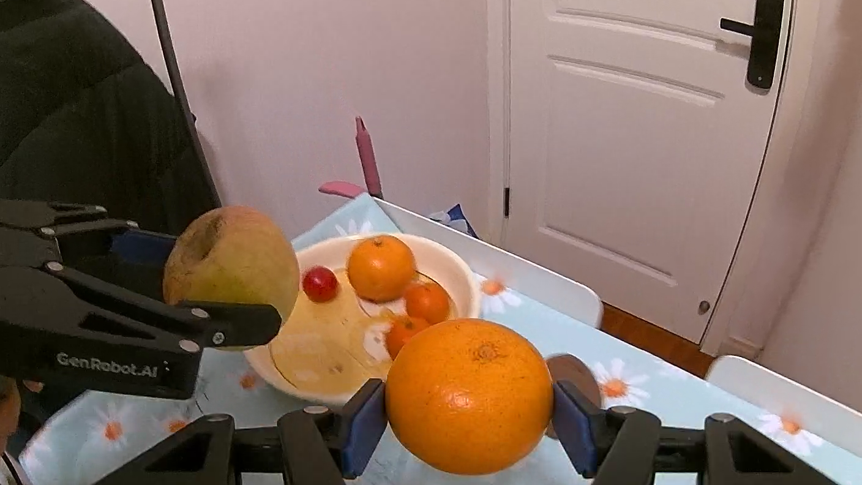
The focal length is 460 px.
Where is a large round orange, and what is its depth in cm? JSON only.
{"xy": [468, 388], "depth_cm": 12.2}
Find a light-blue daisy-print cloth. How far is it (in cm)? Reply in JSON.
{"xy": [100, 432], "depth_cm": 28.7}
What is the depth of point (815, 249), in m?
0.85
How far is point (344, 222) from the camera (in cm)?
45.2
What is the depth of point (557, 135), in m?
1.27
